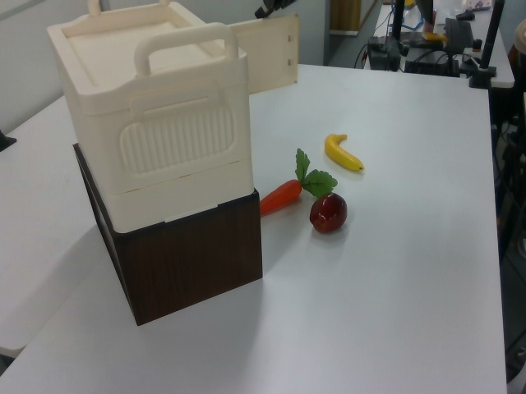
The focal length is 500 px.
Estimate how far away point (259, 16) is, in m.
1.053
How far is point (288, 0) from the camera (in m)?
1.024
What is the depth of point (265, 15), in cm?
104.9
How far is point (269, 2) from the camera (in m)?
0.997
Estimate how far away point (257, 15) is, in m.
1.054
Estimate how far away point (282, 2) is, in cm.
101.3
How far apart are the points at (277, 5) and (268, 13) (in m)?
0.028
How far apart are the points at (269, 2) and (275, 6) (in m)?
0.040
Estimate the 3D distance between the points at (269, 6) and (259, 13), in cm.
4.3
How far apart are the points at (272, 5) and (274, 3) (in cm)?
1.0
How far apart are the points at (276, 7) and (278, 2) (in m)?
0.025
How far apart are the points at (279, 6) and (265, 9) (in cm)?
3.0
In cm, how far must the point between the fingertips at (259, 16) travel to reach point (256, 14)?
0.8
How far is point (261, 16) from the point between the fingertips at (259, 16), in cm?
1.3
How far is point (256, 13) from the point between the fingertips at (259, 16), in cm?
1.4
